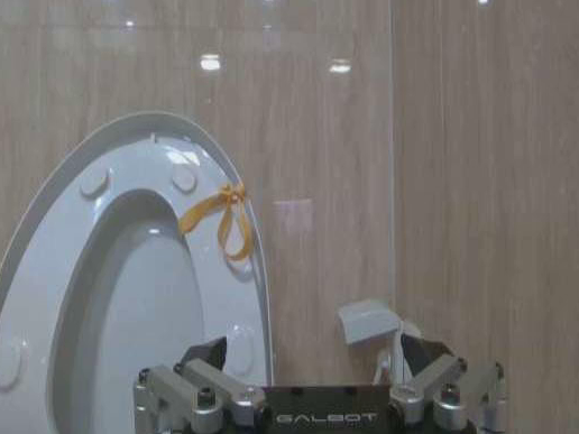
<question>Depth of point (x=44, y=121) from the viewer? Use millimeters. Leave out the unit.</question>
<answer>820</answer>
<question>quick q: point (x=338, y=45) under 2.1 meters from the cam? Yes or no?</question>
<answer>Yes.</answer>
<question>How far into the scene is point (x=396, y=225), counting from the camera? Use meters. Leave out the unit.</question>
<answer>0.80</answer>
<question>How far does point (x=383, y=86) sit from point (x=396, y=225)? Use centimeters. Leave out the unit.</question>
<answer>24</answer>
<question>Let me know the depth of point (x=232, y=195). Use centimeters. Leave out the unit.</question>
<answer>52</answer>
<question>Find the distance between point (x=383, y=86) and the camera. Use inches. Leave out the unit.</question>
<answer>33</answer>
